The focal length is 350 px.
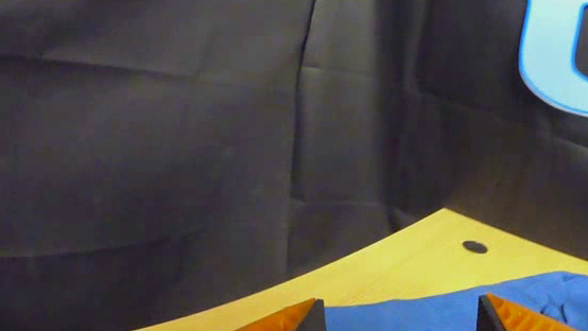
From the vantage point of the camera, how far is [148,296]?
0.61 meters

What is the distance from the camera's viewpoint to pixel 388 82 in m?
0.70

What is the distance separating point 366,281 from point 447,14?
0.59 m

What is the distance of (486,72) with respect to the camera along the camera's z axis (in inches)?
21.38

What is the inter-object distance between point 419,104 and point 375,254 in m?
0.39

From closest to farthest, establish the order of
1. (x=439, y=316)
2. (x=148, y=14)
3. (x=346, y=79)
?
(x=439, y=316)
(x=148, y=14)
(x=346, y=79)

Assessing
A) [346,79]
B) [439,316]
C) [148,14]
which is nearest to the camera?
[439,316]

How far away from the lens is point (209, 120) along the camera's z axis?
612 mm

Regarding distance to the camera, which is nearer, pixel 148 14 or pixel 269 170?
pixel 148 14

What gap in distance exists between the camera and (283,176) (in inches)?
28.08

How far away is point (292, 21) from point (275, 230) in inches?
19.48

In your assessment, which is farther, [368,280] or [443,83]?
[443,83]

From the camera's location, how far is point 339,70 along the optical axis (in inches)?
26.83

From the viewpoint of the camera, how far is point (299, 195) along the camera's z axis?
73.9 centimetres

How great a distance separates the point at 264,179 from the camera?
696 mm

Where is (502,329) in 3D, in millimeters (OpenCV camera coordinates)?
(70, 71, 93)

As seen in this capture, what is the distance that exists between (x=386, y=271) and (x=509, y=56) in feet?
1.59

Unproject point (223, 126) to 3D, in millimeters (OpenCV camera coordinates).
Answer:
(-136, -80, 629)

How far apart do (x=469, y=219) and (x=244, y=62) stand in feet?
1.93

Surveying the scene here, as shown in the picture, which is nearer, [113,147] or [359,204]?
[113,147]

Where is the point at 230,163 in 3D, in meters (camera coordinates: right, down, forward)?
(-0.124, -0.003, 0.653)

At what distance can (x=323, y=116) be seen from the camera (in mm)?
704

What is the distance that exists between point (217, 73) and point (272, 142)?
19.1cm
